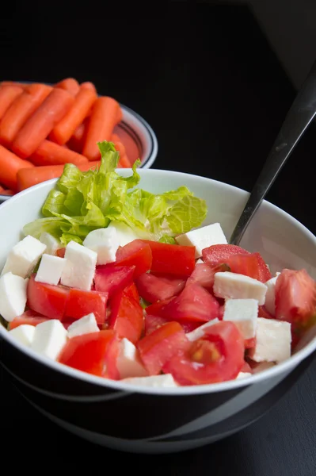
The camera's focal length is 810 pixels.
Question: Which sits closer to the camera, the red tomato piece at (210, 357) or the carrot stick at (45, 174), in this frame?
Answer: red tomato piece

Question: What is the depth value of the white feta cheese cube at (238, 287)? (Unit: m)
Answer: 0.395

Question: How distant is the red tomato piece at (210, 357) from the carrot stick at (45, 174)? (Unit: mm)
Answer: 235

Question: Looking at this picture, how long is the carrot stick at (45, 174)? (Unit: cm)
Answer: 5.7

